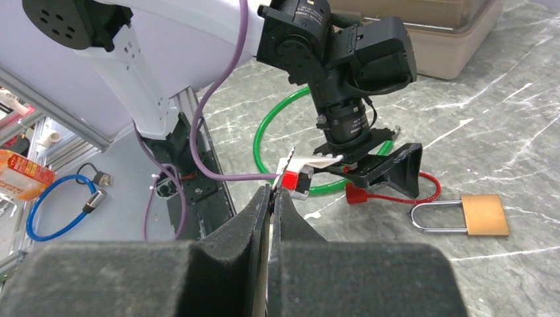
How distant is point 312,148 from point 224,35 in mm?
308

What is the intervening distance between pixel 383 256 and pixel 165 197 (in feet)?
2.125

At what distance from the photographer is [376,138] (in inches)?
13.63

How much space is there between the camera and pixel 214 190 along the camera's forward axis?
1.898 feet

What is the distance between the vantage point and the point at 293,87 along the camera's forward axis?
66.9cm

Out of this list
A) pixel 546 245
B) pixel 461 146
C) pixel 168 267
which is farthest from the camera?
pixel 461 146

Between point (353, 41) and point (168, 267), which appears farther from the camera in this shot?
point (353, 41)

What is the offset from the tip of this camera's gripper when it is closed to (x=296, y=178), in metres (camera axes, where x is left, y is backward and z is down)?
(-0.018, -0.170, 0.005)

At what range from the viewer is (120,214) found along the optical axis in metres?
0.640

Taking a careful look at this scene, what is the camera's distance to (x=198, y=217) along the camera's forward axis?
0.557m

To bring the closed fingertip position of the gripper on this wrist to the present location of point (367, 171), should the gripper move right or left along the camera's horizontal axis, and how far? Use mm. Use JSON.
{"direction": "right", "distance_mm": 98}

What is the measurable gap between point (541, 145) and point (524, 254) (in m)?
0.168

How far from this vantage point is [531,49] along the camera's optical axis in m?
0.501

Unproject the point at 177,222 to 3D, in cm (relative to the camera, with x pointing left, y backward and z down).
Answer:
(21.4, -56.7, 13.0)

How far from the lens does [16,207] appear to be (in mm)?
823

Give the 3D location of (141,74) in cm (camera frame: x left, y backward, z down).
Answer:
(20.5, -40.8, -11.8)

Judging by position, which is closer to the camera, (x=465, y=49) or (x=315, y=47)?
(x=315, y=47)

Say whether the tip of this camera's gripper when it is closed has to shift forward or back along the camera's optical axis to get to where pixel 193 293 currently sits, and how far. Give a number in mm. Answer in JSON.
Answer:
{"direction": "back", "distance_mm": 115}

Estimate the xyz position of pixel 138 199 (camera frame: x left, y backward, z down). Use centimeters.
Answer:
(33.3, -64.7, 9.5)

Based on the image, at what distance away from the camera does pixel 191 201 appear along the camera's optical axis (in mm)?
579

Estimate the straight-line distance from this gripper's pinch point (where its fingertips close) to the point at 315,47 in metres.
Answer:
0.183

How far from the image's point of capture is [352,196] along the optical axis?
452mm

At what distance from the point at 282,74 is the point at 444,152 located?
411mm

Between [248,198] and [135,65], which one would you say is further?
[248,198]

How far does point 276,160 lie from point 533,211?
401mm

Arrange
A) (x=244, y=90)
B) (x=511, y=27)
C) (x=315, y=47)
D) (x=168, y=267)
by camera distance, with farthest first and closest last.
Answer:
(x=244, y=90) > (x=511, y=27) > (x=315, y=47) > (x=168, y=267)

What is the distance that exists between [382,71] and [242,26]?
0.147 metres
